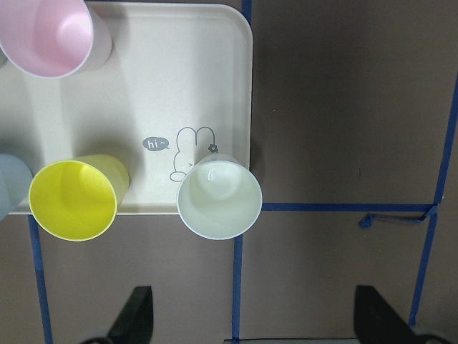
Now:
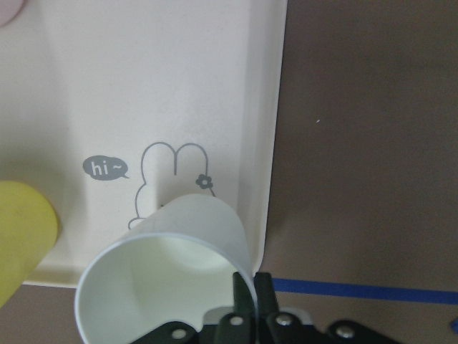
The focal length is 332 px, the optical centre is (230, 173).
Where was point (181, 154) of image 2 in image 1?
[199, 133]
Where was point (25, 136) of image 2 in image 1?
[108, 128]
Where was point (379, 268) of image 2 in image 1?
[315, 192]
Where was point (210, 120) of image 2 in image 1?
[215, 113]
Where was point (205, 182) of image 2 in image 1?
[213, 148]
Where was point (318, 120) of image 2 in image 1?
[274, 110]
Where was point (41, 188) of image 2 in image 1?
[118, 158]
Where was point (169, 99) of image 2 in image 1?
[191, 102]
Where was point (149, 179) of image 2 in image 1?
[181, 149]
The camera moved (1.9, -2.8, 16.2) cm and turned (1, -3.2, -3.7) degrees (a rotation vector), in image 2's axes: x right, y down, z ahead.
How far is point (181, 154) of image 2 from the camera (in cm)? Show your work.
In image 1: (199, 133)
Lens distortion: small
Corrected for the turn = (199, 133) rotated by (-1, 3.2, 3.7) degrees = (220, 138)
Parallax in x = 220 - 181 = 39 px
Pixels from centre = 220 - 230 = -10 px
Depth = (focal length * move right - pixels from centre * move ahead) / parallax = (332 * 1.9 - (-10) * 16.2) / 39 = (630.8 - (-162)) / 39 = 792.8 / 39 = 20.3 cm
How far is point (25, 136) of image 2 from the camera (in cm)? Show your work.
In image 1: (108, 128)
Lens distortion: small
Corrected for the turn = (108, 128) rotated by (-1, 3.2, 3.7) degrees = (132, 128)
Parallax in x = 132 - 25 = 107 px
Pixels from centre = 132 - 230 = -98 px
Depth = (focal length * move right - pixels from centre * move ahead) / parallax = (332 * 1.9 - (-98) * 16.2) / 107 = (630.8 - (-1587.6)) / 107 = 2218.4 / 107 = 20.7 cm
